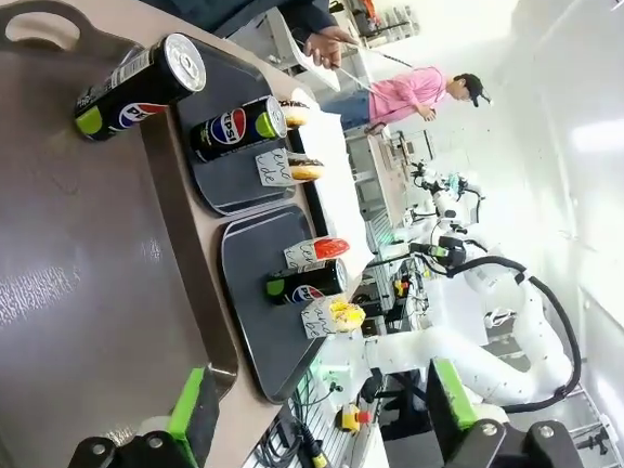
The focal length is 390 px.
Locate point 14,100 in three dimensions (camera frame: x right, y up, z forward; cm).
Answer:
(-23.2, 11.0, 23.1)

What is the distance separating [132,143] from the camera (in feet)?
1.194

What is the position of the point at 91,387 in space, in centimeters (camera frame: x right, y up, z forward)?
(-17.1, -11.5, 25.2)

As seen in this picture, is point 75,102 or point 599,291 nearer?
point 75,102

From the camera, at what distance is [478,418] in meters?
0.093

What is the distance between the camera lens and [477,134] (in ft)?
12.874

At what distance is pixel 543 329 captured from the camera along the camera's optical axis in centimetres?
96.6

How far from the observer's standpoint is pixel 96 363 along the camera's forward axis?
264mm

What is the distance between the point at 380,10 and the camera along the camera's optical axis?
324.6cm

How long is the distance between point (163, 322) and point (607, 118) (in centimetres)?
310.3

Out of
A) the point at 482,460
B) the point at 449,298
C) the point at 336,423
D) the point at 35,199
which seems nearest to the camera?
the point at 482,460

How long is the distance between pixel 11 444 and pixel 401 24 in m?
3.970

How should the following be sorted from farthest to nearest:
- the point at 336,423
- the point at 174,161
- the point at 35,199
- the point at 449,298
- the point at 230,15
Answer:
the point at 449,298 → the point at 336,423 → the point at 230,15 → the point at 174,161 → the point at 35,199

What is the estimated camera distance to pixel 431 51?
3.558m

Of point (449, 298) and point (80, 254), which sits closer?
point (80, 254)

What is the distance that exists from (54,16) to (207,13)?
0.333m

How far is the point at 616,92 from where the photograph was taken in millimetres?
1987

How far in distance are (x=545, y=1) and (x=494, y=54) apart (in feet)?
3.515

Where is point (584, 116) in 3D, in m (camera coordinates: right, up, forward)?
(2.163, 0.980, 2.505)

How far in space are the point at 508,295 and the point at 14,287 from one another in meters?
1.169

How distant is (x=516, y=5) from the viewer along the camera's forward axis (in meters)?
2.875

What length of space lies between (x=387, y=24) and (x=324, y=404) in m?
3.479

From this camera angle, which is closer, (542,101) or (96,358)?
(96,358)
